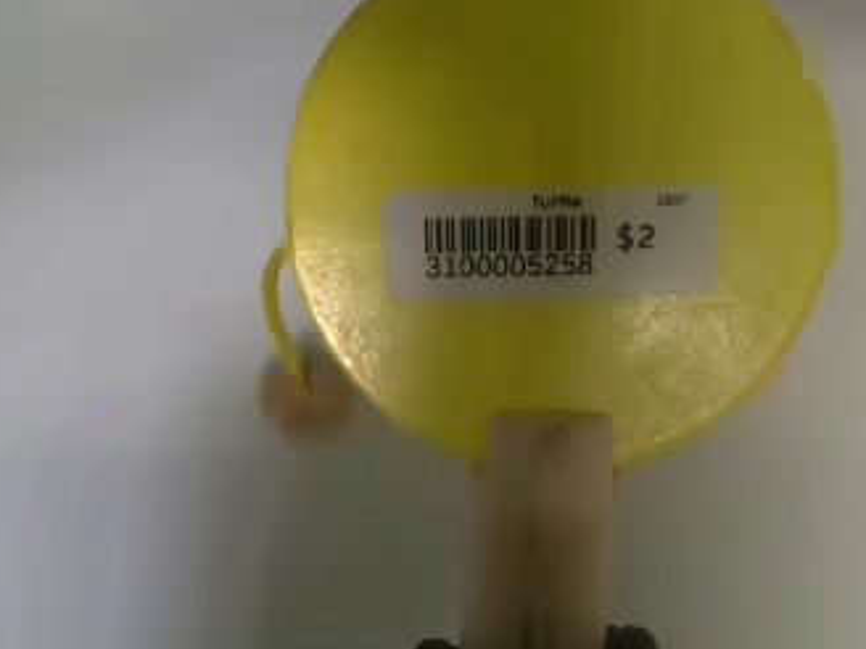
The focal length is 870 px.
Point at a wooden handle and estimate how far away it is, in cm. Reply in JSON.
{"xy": [537, 594], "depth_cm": 8.5}
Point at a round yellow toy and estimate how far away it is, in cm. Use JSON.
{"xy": [566, 178], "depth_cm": 8.5}
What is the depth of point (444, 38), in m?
0.086
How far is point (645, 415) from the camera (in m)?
0.087
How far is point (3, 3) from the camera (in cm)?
13.1
